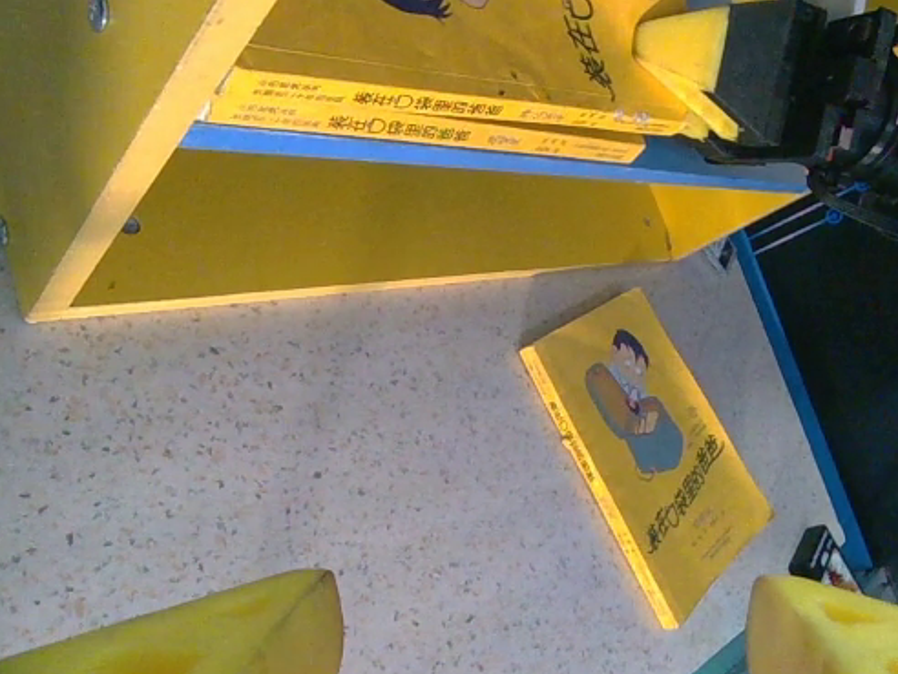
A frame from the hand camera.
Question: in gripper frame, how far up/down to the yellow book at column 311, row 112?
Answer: 0.041 m up

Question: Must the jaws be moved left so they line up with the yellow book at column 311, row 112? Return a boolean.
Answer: true

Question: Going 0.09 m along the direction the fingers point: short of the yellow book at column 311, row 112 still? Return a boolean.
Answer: true

